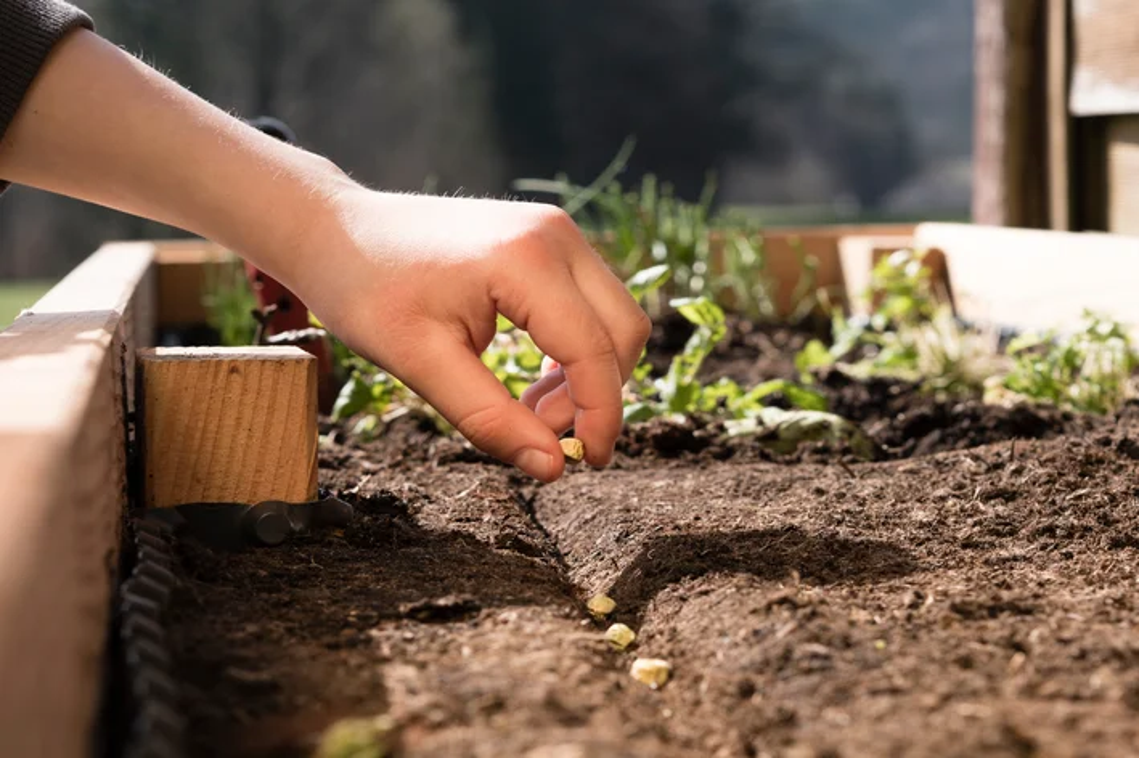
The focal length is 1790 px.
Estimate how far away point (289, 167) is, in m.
0.687
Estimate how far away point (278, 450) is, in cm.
72.9
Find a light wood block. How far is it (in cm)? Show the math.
Position in the image: (228, 424)
Opposite edges: (142, 426), (315, 424)
Apparent span = √((315 - 142)² + (426 - 424)²) = 173 px
Physical span ≈ 7.0 cm
Depth = focal length × physical span / apparent span = 1790 × 7.0 / 173 = 72.4 cm
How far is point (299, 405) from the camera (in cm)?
73.0
